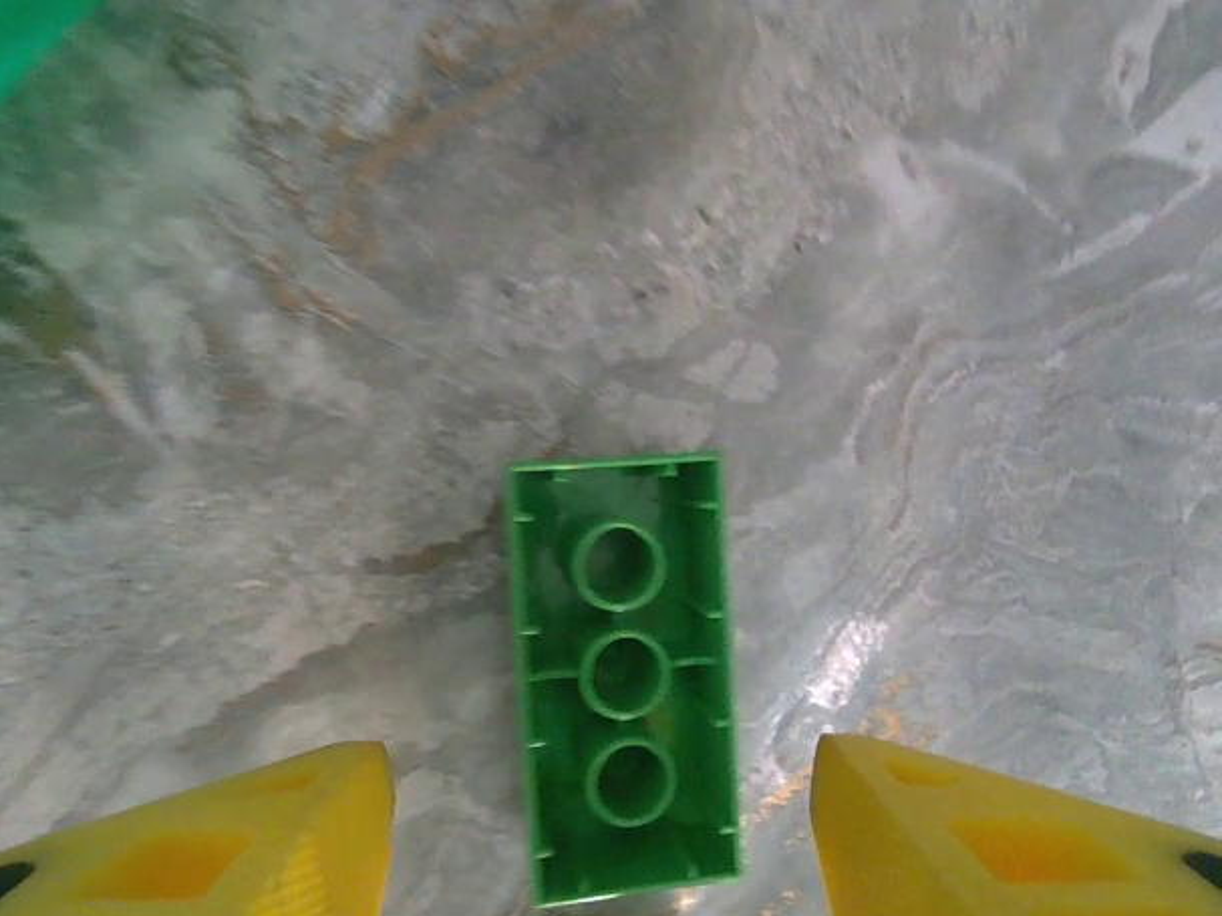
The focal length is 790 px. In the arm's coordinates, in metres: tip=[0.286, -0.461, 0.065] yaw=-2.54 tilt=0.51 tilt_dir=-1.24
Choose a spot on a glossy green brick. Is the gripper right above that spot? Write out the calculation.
Glossy green brick: at (623, 675)
Where the gripper would land: (570, 716)
Gap right in the picture ≈ 0.008 m
Gap up in the picture ≈ 0.007 m
Picture right, in the arm's axes = (cos(yaw), sin(yaw)) = (cos(-2.54), sin(-2.54)) = (-0.824, -0.566)
Picture up, in the arm's axes = (-sin(yaw), cos(yaw)) = (0.566, -0.824)
Move = gap right × picture right + gap up × picture up = 0.008 × (-0.824, -0.566) + 0.007 × (0.566, -0.824) = (-0.003, -0.010) m
Target = tip + move = (0.286, -0.461) + (-0.003, -0.010) = (0.283, -0.471) m
Length of the move = √((-0.003)² + (-0.010)²) = 0.010 m
Lined up (within 0.02 m)? 0.010 < 0.02, so yes
